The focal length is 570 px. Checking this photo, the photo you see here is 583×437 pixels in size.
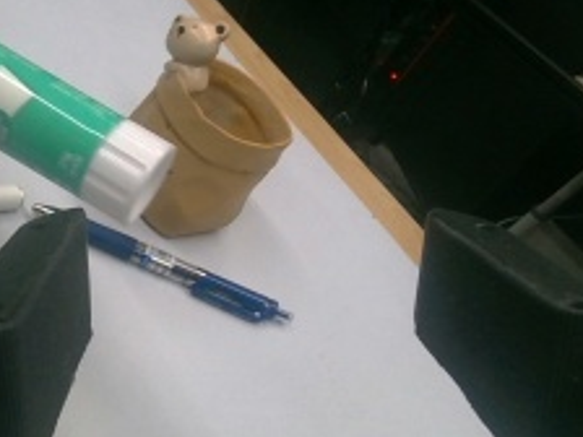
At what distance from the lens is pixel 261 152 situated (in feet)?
0.923

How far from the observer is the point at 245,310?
30.1 cm

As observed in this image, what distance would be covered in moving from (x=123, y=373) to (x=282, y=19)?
1.470 meters

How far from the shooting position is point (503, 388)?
0.084 metres

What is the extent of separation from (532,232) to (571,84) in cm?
69.7

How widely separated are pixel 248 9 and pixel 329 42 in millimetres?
245

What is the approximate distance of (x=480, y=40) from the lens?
194.4cm

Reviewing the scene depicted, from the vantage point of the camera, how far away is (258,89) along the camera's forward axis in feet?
1.074

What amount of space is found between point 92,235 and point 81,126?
149mm

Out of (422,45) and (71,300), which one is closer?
(71,300)

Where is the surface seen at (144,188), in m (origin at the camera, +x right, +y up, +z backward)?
(-0.036, 0.007, -0.135)

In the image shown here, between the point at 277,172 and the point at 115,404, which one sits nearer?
the point at 115,404

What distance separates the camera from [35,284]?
2.68 inches

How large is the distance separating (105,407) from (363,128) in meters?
2.099

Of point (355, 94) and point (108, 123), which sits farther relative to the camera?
point (355, 94)

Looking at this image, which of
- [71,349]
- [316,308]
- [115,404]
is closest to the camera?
[71,349]

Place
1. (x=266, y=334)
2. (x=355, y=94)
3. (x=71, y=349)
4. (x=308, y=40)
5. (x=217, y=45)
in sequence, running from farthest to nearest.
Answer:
(x=355, y=94), (x=308, y=40), (x=266, y=334), (x=217, y=45), (x=71, y=349)

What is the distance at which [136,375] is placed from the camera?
0.240 metres

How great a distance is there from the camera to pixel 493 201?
6.029 feet

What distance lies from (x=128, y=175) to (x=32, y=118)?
0.091 feet

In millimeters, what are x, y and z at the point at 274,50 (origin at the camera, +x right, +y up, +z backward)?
(-53, 478, -1618)

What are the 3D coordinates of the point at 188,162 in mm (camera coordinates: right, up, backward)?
(-52, 28, -280)

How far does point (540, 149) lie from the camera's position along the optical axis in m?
1.721
